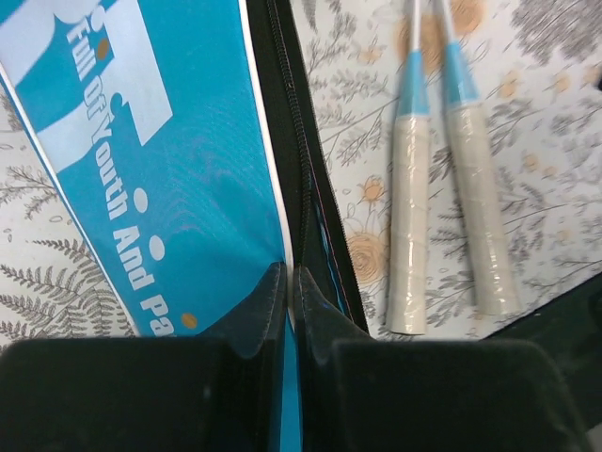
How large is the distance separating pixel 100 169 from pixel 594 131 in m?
0.371

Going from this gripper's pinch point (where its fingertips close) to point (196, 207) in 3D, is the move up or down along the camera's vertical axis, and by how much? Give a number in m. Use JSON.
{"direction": "up", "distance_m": 0.027}

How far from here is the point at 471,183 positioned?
0.925 feet

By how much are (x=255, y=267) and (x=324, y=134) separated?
0.161 metres

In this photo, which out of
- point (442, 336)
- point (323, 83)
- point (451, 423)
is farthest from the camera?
point (442, 336)

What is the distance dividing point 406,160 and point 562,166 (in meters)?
0.146

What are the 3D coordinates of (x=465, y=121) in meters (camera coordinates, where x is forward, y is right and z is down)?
(0.274, 0.128, -0.080)

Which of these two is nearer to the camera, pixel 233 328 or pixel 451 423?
pixel 451 423

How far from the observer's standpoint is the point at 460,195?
28.9cm

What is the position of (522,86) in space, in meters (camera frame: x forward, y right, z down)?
(0.293, 0.184, -0.115)

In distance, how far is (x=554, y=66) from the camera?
29.5 cm

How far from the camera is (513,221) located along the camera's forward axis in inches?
11.77

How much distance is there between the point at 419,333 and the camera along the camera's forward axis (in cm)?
27.6

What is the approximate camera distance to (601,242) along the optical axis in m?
0.309

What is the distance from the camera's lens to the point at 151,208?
6.77 inches

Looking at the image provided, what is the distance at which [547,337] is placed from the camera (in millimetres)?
311

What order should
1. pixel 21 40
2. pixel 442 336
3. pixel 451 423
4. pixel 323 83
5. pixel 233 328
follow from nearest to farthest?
pixel 451 423 → pixel 233 328 → pixel 21 40 → pixel 323 83 → pixel 442 336

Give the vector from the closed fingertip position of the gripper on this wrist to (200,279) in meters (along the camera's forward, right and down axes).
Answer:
(0.014, -0.040, 0.004)

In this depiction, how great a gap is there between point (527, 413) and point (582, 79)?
0.371 m

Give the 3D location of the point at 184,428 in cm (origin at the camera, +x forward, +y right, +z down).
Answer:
(3.4, -1.0, 1.9)

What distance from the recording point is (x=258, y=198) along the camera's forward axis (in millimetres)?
139

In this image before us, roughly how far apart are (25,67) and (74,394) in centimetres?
25.0

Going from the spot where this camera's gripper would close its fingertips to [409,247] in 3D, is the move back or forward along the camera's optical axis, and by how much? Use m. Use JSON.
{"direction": "forward", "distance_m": 0.119}

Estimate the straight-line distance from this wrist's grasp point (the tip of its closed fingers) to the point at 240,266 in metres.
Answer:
0.020

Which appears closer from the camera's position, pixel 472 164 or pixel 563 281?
pixel 472 164
